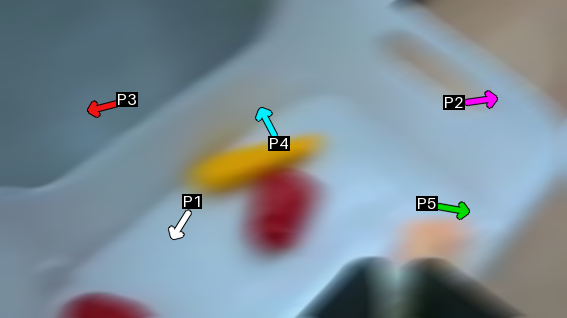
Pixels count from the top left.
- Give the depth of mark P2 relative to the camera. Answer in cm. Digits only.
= 21.7
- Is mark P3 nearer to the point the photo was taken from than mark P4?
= no
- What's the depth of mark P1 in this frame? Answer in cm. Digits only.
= 25.8
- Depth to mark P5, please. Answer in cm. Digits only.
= 26.4
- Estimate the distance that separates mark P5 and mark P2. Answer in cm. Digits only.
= 7.0
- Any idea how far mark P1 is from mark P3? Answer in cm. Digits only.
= 109.8
